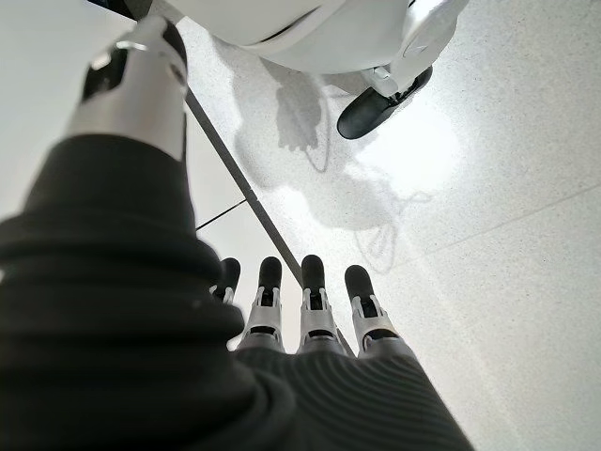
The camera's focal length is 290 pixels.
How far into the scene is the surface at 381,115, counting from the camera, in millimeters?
Approx. 516 millimeters.
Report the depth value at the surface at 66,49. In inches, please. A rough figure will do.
Approx. 15 inches.
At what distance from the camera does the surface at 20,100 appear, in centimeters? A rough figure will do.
Approx. 30 centimeters.
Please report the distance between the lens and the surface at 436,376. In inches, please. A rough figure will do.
Approx. 26 inches.
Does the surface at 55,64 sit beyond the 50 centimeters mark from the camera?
No.
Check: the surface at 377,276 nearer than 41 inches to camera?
Yes.
